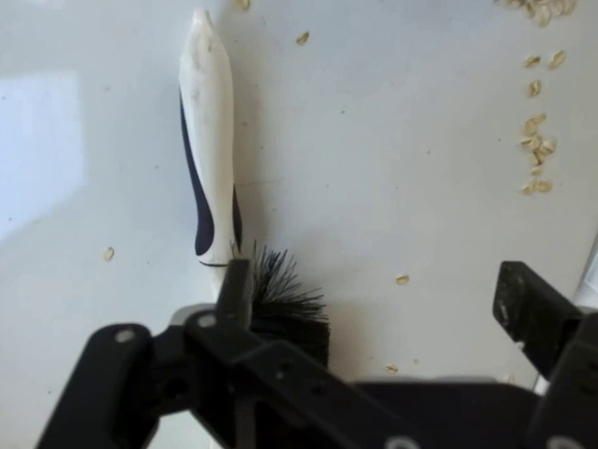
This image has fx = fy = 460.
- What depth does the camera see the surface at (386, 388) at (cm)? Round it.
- 9 cm
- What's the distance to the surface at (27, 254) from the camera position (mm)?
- 267 mm
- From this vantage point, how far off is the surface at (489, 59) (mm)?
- 241 mm
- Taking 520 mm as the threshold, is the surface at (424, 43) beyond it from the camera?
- No
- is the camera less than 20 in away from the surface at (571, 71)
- Yes
